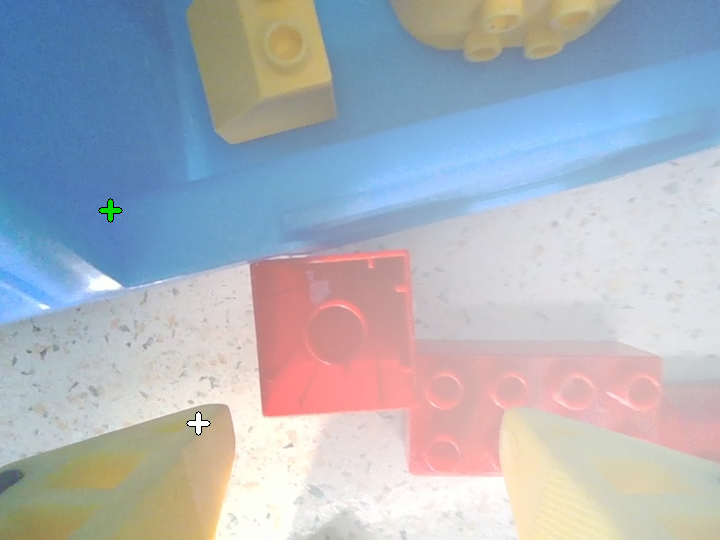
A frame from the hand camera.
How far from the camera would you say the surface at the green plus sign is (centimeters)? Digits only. 7.2
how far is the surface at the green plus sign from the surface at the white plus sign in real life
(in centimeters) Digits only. 4.0
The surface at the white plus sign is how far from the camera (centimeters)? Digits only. 7.9
